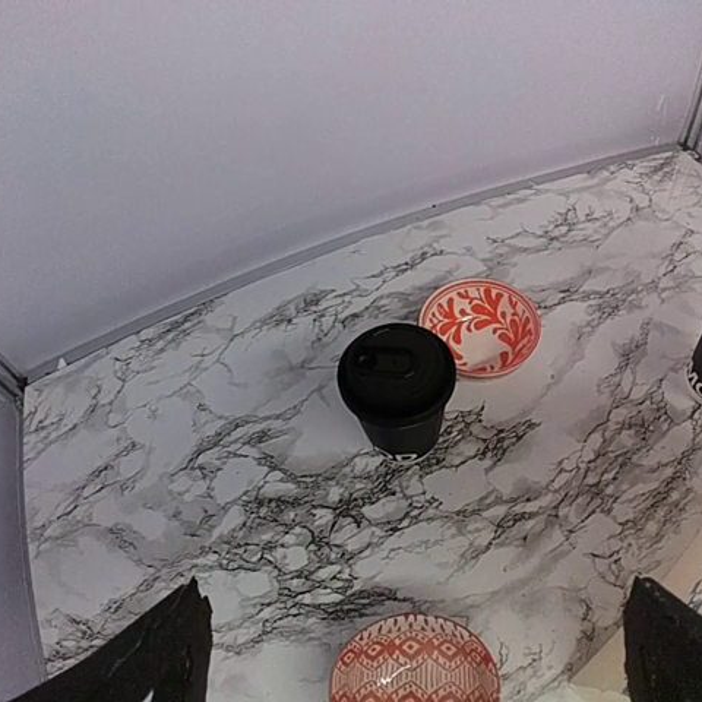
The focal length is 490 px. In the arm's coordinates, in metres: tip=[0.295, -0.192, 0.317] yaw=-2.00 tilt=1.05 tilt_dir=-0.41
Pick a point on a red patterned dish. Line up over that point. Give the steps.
Red patterned dish: pixel (407, 657)
Where the gripper would land: (428, 653)
Error right in the picture ≈ -0.016 m
Error up in the picture ≈ -0.003 m
Picture right, in the arm's axes = (cos(yaw), sin(yaw)) = (cos(-2.00), sin(-2.00)) = (-0.416, -0.909)
Picture up, in the arm's axes = (-sin(yaw), cos(yaw)) = (0.909, -0.416)
Move = error right × picture right + error up × picture up = -0.016 × (-0.416, -0.909) + (-0.003) × (0.909, -0.416) = (0.004, 0.016) m
Target = tip + move = (0.295, -0.192) + (0.004, 0.016) = (0.299, -0.176) m
Length of the move = √(0.004² + 0.016²) = 0.016 m
Lined up before moving (within 0.02 m)? 0.016 < 0.02, so yes
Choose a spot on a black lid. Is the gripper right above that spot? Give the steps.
Black lid: pixel (397, 372)
Where the gripper would land: (428, 653)
Error right in the picture ≈ -0.018 m
Error up in the picture ≈ 0.191 m
Picture right, in the arm's axes = (cos(yaw), sin(yaw)) = (cos(-2.00), sin(-2.00)) = (-0.416, -0.909)
Picture up, in the arm's axes = (-sin(yaw), cos(yaw)) = (0.909, -0.416)
Move = error right × picture right + error up × picture up = -0.018 × (-0.416, -0.909) + 0.191 × (0.909, -0.416) = (0.181, -0.063) m
Target = tip + move = (0.295, -0.192) + (0.181, -0.063) = (0.476, -0.255) m
Length of the move = √(0.181² + (-0.063)²) = 0.192 m
Lined up (within 0.02 m)? 0.192 ≥ 0.02, so no
